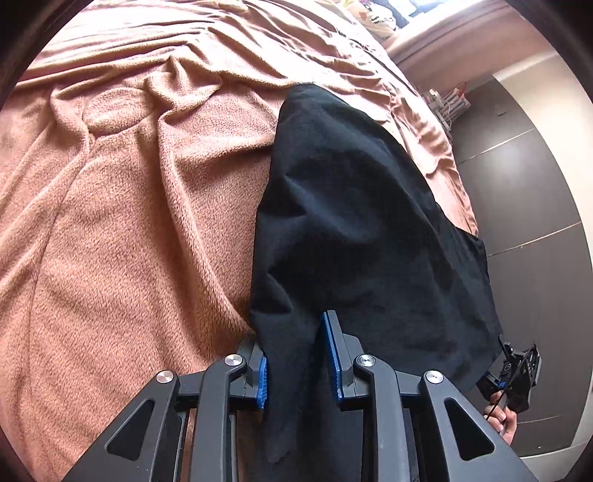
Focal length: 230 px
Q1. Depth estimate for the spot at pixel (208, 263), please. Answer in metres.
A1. 0.097 m.

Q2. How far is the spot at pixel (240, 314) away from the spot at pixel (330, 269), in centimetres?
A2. 5.4 cm.

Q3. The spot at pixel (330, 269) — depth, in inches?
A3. 4.9 in.

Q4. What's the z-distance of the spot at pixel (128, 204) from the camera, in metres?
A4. 0.088 m.

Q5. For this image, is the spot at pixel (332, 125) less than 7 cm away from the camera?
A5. No.

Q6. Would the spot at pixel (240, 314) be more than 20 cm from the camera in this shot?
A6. No.

